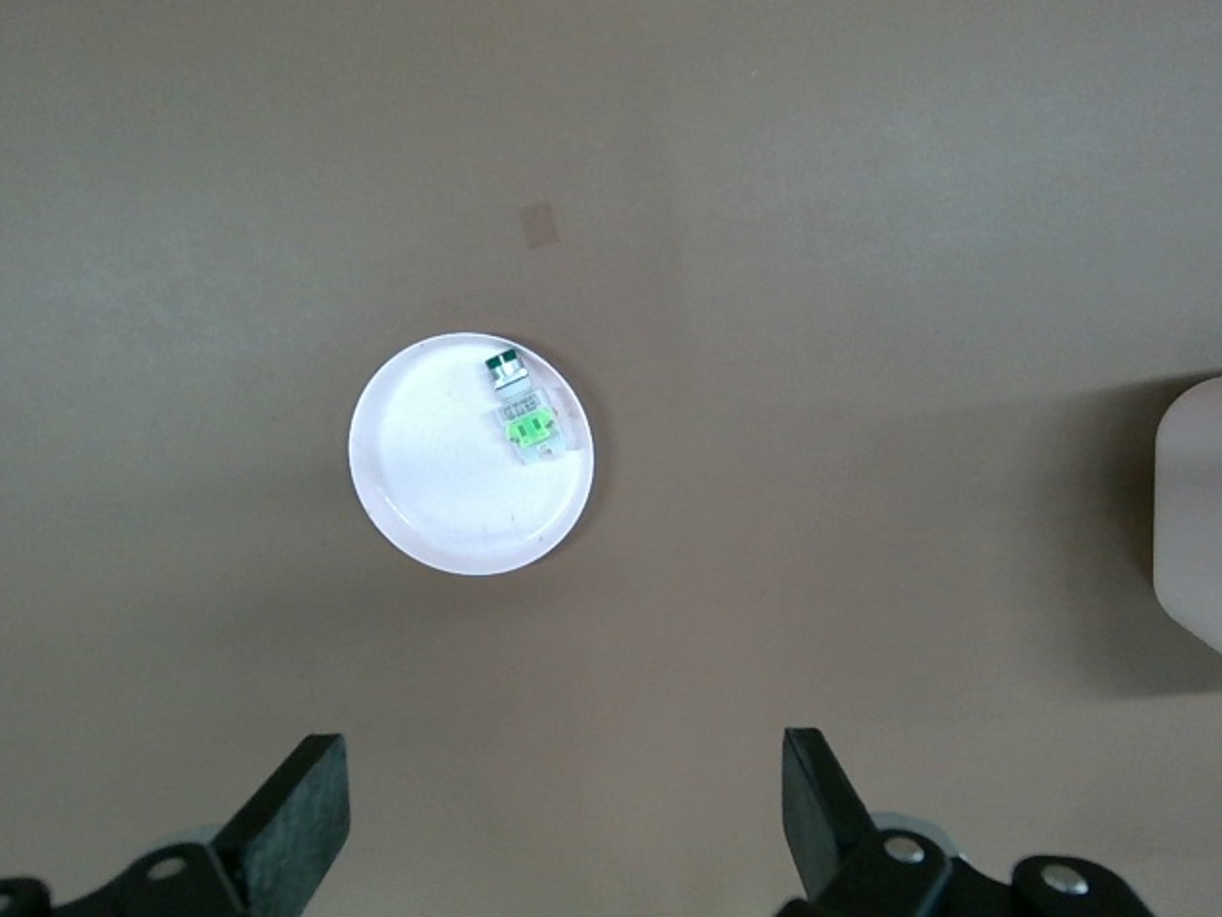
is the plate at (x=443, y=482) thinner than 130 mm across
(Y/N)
N
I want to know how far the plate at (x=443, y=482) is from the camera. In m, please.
The plate at (x=443, y=482) sits about 0.575 m away.
